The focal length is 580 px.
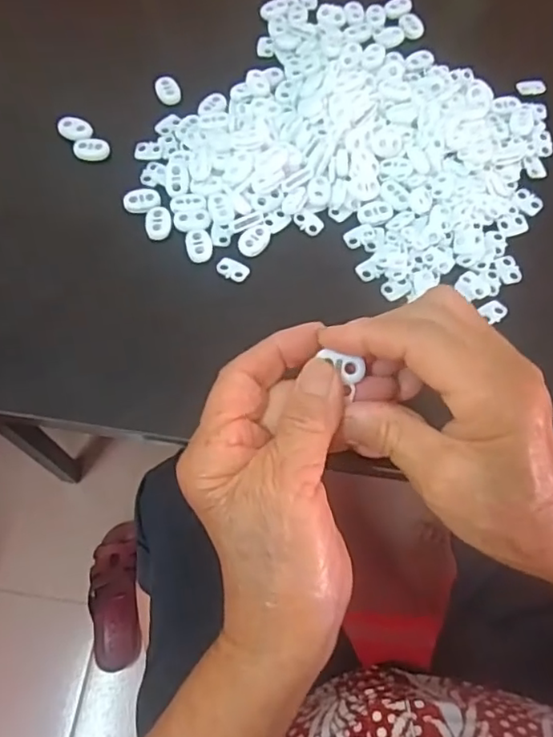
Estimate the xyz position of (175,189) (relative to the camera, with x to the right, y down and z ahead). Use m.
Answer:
(-0.063, -0.112, 0.366)

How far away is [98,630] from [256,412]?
0.846m

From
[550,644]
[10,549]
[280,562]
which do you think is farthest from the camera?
[10,549]

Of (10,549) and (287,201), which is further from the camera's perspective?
(10,549)

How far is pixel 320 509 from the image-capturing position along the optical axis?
22.3 centimetres

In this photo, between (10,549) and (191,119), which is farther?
(10,549)

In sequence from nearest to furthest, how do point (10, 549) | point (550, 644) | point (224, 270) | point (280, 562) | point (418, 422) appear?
point (280, 562), point (418, 422), point (224, 270), point (550, 644), point (10, 549)

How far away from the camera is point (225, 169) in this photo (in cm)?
36.4

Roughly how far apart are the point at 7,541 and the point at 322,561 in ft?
3.205

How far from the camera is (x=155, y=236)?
0.354m

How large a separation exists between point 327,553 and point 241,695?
0.200 ft

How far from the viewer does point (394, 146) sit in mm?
376

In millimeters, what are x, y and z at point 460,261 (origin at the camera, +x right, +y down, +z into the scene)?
(111, -64, 352)

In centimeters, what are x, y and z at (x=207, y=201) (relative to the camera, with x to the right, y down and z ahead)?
(-4.2, -10.3, 36.1)

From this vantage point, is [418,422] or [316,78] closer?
[418,422]

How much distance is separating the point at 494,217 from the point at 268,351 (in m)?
0.200

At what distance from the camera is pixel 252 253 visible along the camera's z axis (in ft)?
1.159

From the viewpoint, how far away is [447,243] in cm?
35.6

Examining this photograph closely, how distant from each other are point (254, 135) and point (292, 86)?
0.063 meters

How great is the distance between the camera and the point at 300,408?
23.7cm

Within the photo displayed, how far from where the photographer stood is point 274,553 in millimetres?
213

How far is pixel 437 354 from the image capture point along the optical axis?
21.9 centimetres

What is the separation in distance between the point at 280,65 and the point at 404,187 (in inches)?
5.54
